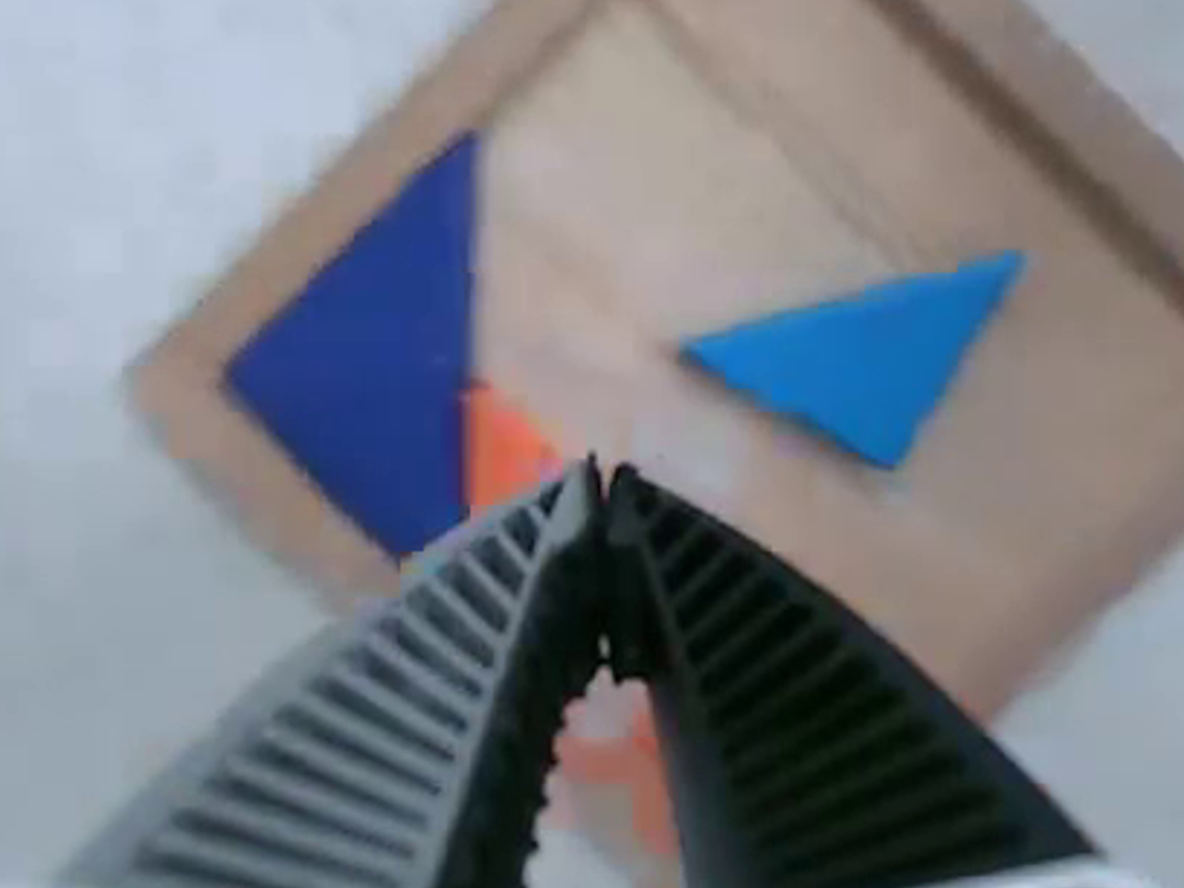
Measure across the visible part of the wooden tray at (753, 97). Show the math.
True size ≈ 11.1 cm
Edges: (439, 67), (1034, 663)
Apparent size = √((1034 − 439)² + (663 − 67)²) = 842 px
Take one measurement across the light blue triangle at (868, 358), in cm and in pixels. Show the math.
True size ≈ 2.3 cm
Edges: (852, 298), (898, 463)
Apparent size = √((898 − 852)² + (463 − 298)²) = 171 px
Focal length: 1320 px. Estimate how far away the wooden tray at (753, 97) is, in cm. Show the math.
Distance = focal length × true size ÷ apparent size = 1320 × 11.1 ÷ 842 = 17.4 cm
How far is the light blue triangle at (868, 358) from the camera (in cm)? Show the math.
Distance = focal length × true size ÷ apparent size = 1320 × 2.3 ÷ 171 = 17.8 cm
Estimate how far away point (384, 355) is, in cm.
17.5
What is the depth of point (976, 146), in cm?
16.7
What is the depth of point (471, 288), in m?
0.173
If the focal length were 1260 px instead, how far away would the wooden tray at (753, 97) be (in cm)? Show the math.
Distance = focal length × true size ÷ apparent size = 1260 × 11.1 ÷ 842 = 16.6 cm
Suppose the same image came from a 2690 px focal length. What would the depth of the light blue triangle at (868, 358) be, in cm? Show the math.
Distance = focal length × true size ÷ apparent size = 2690 × 2.3 ÷ 171 = 36.2 cm
